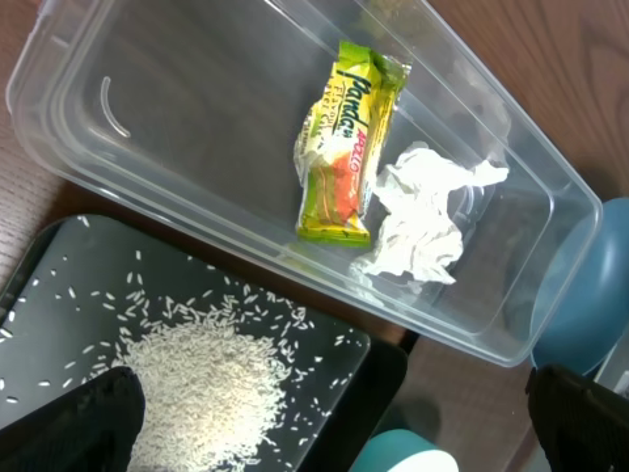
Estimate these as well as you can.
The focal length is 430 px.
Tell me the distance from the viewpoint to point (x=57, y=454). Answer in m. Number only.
0.069
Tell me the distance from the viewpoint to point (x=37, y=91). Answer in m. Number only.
0.213
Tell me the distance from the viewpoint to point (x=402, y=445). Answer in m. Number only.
0.368
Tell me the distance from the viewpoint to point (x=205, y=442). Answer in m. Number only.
0.315
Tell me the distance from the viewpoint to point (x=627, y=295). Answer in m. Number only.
0.472
